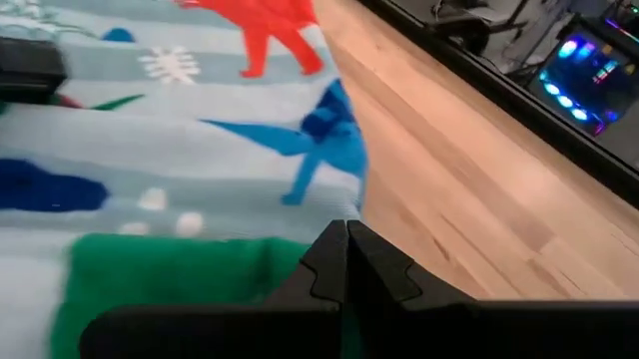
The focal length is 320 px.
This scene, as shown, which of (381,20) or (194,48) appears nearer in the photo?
(194,48)

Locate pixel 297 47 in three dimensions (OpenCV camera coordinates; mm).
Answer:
(-21, -120, 291)

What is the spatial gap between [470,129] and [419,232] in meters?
0.14

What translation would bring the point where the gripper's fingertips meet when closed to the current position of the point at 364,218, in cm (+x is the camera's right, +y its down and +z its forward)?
(1.8, 0.6, 9.6)

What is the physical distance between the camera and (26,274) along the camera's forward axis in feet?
0.43

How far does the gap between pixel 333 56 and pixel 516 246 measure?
0.765 feet

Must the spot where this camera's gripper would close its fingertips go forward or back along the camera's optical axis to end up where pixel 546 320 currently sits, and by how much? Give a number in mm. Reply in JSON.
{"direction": "back", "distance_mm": 75}

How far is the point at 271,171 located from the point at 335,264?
0.12 meters

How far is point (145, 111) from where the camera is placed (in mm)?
204

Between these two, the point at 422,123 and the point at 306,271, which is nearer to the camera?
the point at 306,271

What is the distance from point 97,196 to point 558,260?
28.1cm

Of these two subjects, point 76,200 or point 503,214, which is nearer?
point 76,200

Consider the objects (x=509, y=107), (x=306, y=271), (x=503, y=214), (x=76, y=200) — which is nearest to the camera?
(x=306, y=271)

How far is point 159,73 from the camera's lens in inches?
9.30

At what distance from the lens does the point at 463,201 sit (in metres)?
0.23

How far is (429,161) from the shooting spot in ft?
0.83

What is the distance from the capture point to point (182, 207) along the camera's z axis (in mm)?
163

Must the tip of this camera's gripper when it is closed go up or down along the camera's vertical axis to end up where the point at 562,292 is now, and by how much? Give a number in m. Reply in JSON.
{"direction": "down", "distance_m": 0.052}

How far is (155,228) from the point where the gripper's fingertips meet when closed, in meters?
0.10

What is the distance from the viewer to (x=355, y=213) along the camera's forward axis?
17.1 centimetres

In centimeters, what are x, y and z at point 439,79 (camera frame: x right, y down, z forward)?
(12.6, -10.6, 33.7)

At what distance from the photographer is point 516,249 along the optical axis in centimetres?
21.5

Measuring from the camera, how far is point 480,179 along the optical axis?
25.1 cm

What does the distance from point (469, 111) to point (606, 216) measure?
13.8cm

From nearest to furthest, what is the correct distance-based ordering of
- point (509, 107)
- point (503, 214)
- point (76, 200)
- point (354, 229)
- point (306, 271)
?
point (306, 271), point (354, 229), point (76, 200), point (503, 214), point (509, 107)

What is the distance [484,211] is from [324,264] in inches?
7.77

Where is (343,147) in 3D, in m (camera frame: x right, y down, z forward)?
(0.015, -0.021, 0.204)
